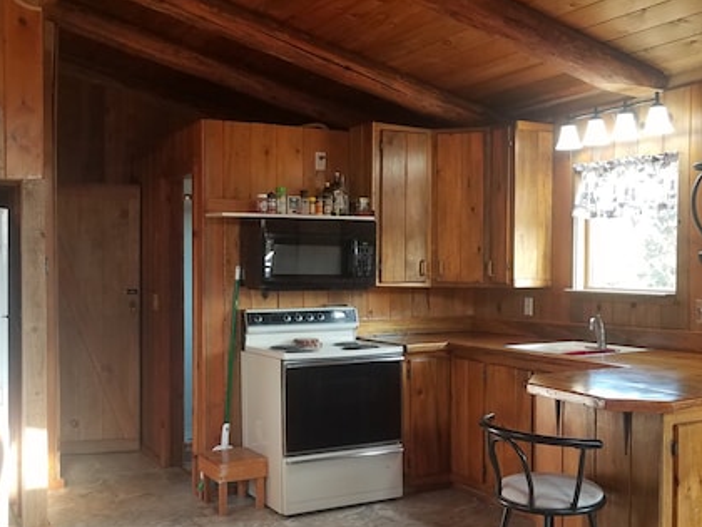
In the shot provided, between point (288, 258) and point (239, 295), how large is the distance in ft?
1.21

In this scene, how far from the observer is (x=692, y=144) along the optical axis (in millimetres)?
3770

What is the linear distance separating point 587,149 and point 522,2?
3.96 ft

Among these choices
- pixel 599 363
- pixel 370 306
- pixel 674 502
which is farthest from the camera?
pixel 370 306

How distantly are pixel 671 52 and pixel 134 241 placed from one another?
148 inches

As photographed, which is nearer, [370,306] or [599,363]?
[599,363]

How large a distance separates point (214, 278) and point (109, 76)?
2127mm

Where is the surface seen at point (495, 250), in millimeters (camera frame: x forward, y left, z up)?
(4589, -865, 80)

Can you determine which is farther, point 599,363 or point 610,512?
point 599,363

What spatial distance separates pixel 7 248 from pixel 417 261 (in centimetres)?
229

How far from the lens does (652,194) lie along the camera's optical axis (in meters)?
3.95

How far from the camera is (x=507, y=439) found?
253cm

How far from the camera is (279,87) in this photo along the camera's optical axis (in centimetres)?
505

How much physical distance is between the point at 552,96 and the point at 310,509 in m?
2.67

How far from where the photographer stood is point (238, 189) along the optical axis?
4450 millimetres

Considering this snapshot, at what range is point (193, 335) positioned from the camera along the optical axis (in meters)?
4.52

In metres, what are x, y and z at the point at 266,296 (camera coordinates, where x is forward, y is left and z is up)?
(4.56, 0.50, -0.20)

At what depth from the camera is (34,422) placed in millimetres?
3820

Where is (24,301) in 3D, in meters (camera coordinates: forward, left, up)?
(3.80, 1.59, -0.19)

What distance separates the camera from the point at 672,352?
12.4 feet

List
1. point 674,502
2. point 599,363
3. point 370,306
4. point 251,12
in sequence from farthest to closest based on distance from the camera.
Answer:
1. point 370,306
2. point 251,12
3. point 599,363
4. point 674,502

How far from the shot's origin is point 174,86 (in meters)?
5.62

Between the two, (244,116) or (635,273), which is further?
(244,116)
